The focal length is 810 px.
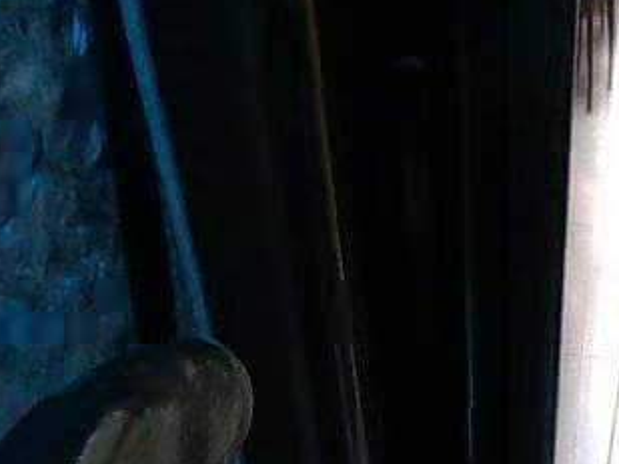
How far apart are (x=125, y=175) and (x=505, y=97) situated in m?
0.059

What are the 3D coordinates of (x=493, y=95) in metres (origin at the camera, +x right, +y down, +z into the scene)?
(0.029, -0.021, 0.124)

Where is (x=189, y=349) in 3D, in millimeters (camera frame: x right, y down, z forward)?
(-14, 14, 96)

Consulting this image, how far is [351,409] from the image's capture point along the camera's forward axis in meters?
0.149

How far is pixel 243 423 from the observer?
0.109m

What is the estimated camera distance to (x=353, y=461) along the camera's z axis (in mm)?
155

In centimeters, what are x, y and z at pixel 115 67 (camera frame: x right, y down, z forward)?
(-2.6, -2.2, 11.6)

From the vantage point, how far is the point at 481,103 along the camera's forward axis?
125mm

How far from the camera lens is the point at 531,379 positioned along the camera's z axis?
0.510 feet

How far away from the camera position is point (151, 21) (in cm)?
11.0

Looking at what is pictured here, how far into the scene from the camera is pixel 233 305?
0.429 ft

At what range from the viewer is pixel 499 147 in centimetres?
12.8

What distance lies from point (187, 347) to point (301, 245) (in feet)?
0.122

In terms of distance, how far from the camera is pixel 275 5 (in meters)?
0.112

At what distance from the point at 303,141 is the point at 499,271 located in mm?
45
